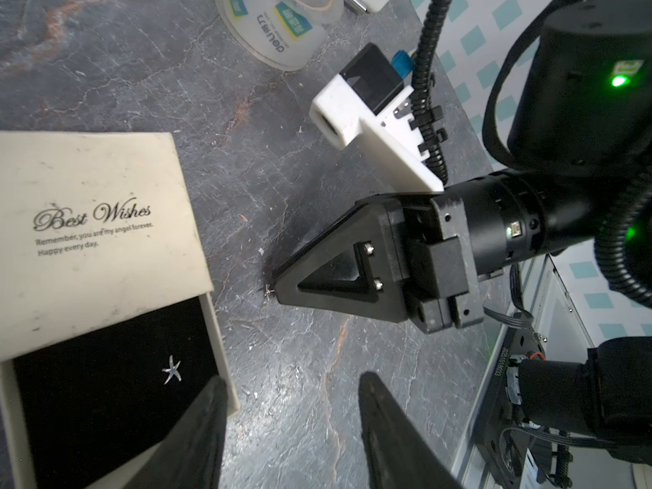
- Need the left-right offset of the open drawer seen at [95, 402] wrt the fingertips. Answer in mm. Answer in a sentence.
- The side offset from the fingertips to the open drawer seen at [95, 402] works out to 79 mm left.
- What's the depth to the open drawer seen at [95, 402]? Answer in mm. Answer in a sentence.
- Seen from the camera, the open drawer seen at [95, 402] lies at a depth of 110 mm.
